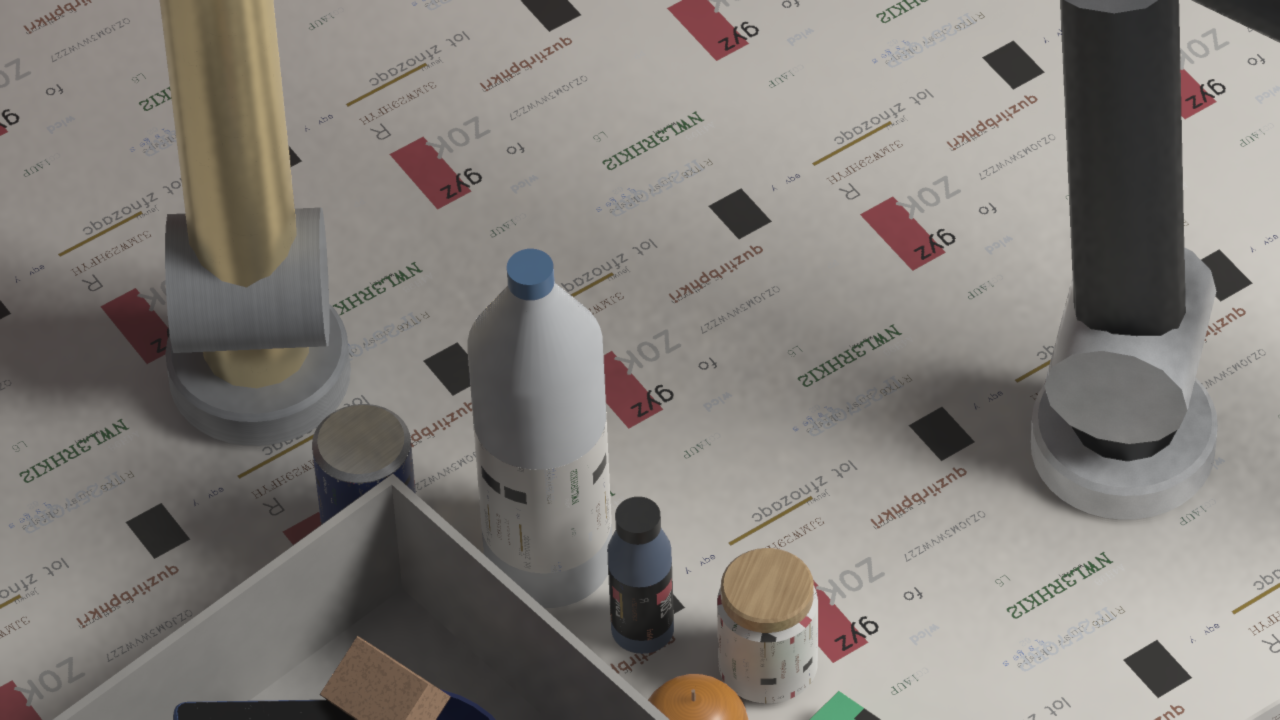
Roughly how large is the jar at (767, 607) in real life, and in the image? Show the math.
Real span ≈ 10.7 cm
Edges: (767, 548), (767, 702)
Span in the image = 702 - 548 = 154 px
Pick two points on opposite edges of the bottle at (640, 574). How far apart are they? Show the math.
Real span ≈ 4.2 cm
Edges: (608, 576), (671, 573)
Span in the image = √((671 - 608)² + (576 - 573)²) = 63 px
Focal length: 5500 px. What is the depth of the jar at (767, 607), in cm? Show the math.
Distance from the camera = focal length · real span / span in the image = 5500 · 10.7 / 154 = 382.1 cm
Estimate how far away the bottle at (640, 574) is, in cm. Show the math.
Distance from the camera = focal length · real span / span in the image = 5500 · 4.2 / 63 = 366.7 cm
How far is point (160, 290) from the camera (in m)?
3.90
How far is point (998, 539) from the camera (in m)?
3.75
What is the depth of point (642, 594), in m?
3.64
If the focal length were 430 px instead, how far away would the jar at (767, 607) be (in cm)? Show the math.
Distance from the camera = focal length · real span / span in the image = 430 · 10.7 / 154 = 29.9 cm
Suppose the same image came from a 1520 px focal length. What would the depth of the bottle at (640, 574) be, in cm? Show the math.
Distance from the camera = focal length · real span / span in the image = 1520 · 4.2 / 63 = 101.3 cm
